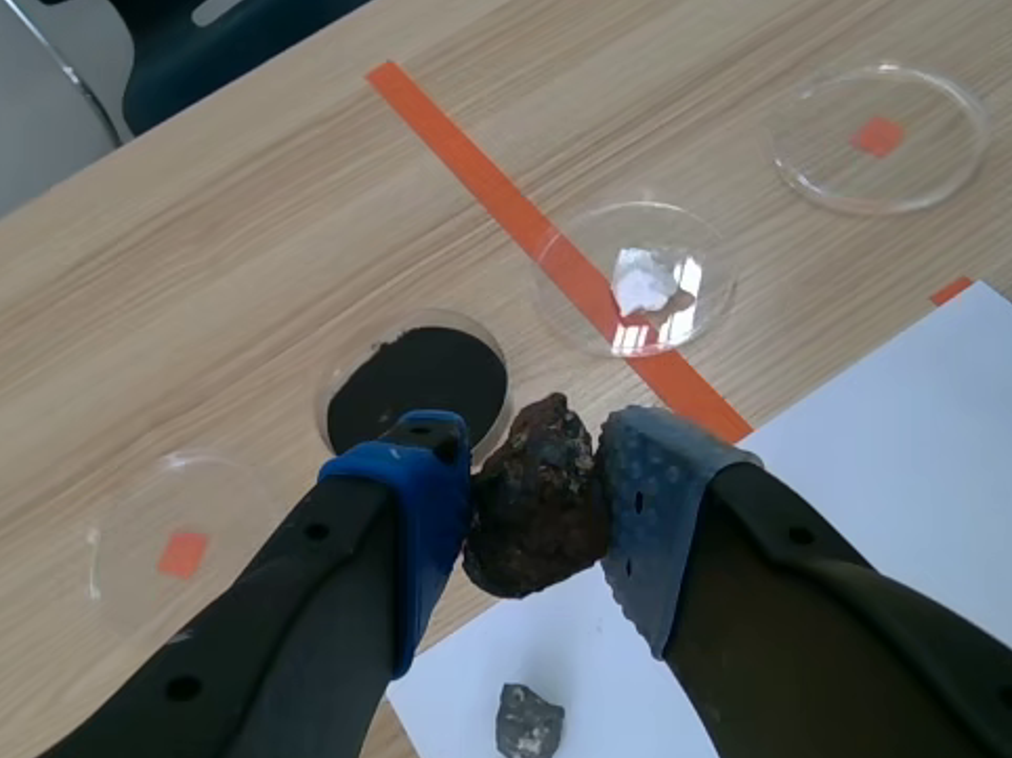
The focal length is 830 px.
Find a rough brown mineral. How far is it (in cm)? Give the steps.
Position in the image: (538, 496)
Endpoints: (537, 402), (537, 591)
Apparent size = 591 - 402 = 189 px
Physical size: about 3.3 cm
Depth = focal length * physical size / apparent size = 830 * 3.3 / 189 = 14.5 cm
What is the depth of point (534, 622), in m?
0.313
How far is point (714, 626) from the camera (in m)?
0.112
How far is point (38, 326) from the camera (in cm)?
44.8
